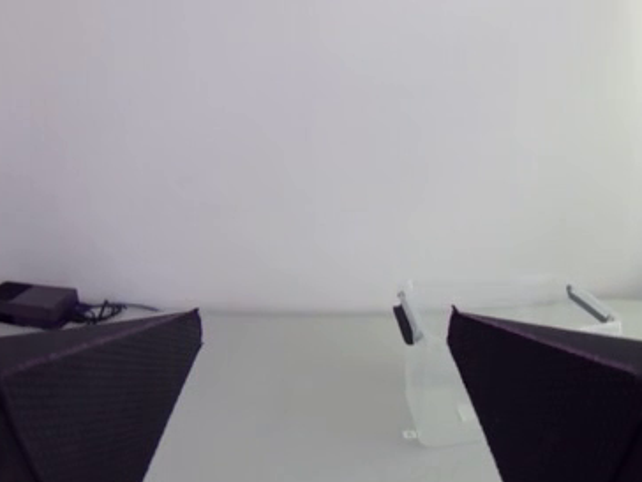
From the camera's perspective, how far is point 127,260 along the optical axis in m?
0.822

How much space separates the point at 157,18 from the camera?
680mm

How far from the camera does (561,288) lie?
1.792ft

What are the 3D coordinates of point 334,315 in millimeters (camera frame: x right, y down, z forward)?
(29, 162, 860)

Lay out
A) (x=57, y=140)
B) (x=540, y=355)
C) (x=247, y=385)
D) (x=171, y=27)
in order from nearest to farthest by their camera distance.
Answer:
(x=540, y=355) < (x=247, y=385) < (x=171, y=27) < (x=57, y=140)

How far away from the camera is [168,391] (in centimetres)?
8.6

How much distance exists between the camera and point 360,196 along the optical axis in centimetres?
79.9

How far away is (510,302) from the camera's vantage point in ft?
1.851

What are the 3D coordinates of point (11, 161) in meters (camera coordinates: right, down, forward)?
(-0.756, -0.180, 0.747)

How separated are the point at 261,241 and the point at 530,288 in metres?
0.522

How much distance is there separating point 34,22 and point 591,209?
4.684 feet

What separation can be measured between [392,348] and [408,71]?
0.539 metres

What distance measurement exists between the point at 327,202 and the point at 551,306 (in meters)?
0.468

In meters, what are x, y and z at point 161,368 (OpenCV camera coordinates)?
(-0.036, 0.029, 0.083)

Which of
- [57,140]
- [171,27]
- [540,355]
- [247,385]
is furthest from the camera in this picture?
[57,140]

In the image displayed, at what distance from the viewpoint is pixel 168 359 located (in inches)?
3.40

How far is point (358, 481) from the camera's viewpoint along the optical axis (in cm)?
41.4

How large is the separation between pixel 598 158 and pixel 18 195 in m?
1.420

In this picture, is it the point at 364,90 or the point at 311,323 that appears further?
the point at 311,323

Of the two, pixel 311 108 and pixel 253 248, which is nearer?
pixel 311 108

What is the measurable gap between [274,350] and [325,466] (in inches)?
11.79

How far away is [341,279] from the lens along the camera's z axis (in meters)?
0.848

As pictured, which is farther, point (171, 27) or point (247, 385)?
point (171, 27)
